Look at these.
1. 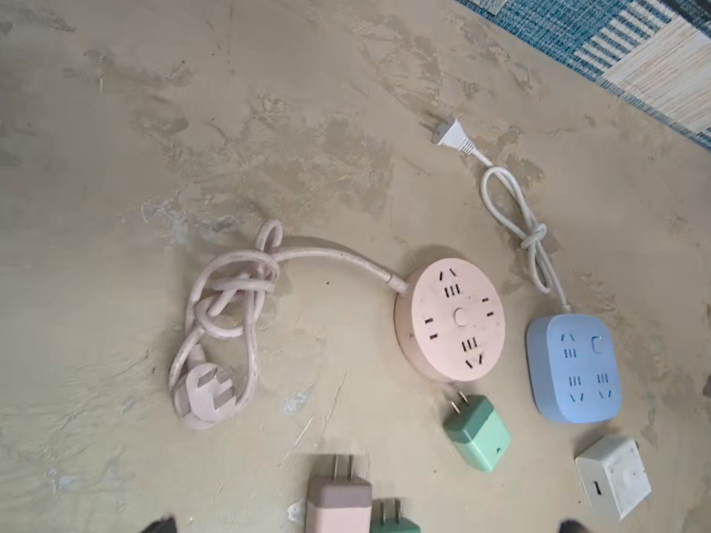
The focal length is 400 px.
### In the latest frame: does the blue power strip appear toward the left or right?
right

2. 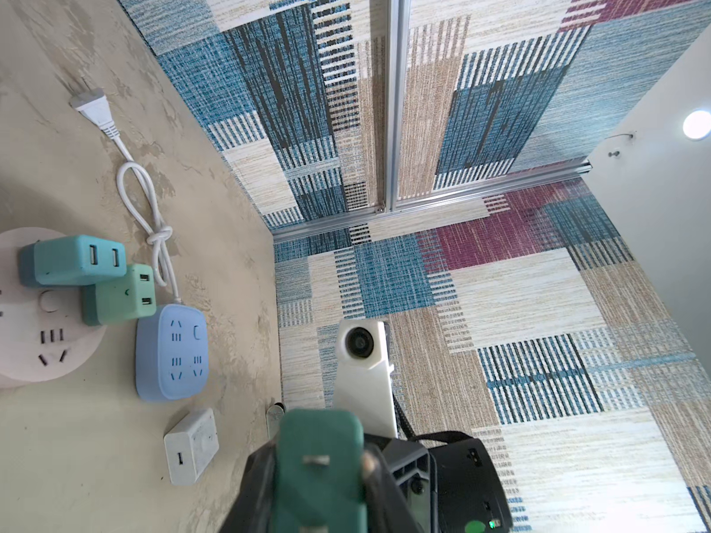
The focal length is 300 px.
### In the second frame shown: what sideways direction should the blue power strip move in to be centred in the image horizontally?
right

